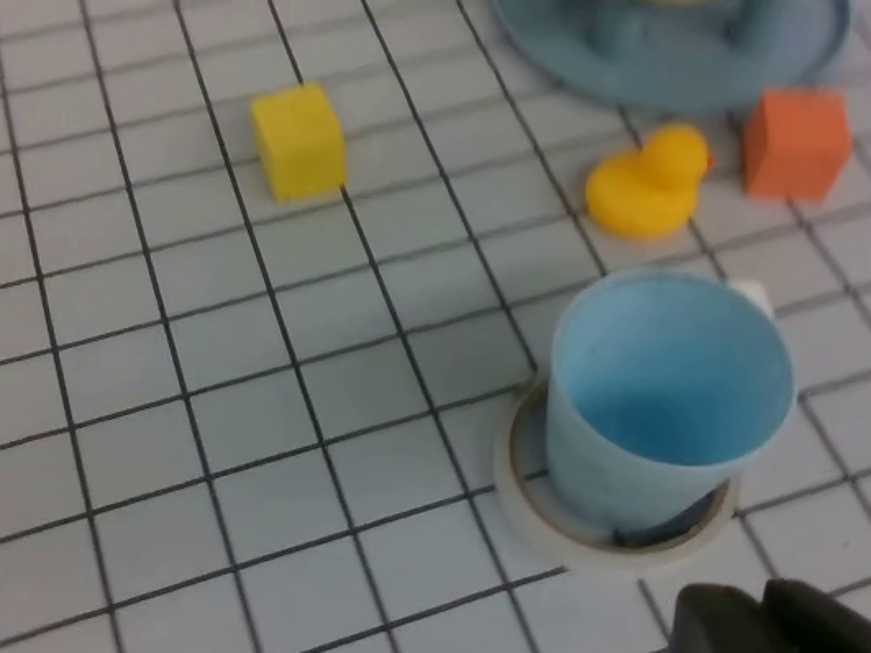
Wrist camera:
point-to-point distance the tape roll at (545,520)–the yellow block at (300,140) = 8.1 inches.
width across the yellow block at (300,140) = 1.5 inches.
